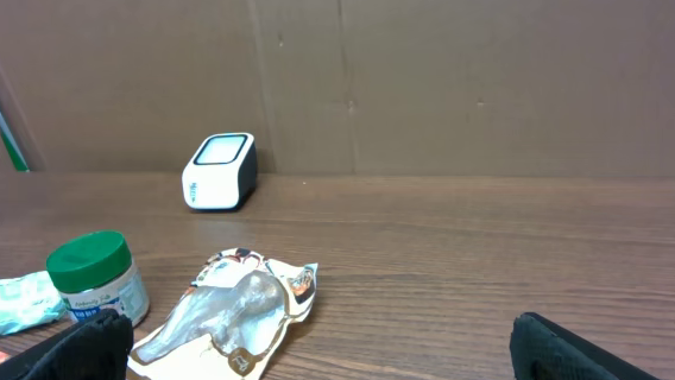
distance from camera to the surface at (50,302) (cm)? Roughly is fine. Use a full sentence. Along the camera's viewing axis, the surface at (50,302) is 38 centimetres out.
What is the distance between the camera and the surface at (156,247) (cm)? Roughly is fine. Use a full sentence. The camera is separated from the surface at (156,247) by 50 centimetres.
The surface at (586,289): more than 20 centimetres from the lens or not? Yes
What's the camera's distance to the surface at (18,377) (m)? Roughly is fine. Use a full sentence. The surface at (18,377) appears at a camera distance of 0.06 metres.
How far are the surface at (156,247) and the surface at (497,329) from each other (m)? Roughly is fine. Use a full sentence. Between the surface at (156,247) and the surface at (497,329), the distance is 0.41 metres.
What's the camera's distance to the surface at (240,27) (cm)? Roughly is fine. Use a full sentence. From the lens, the surface at (240,27) is about 60 centimetres away.
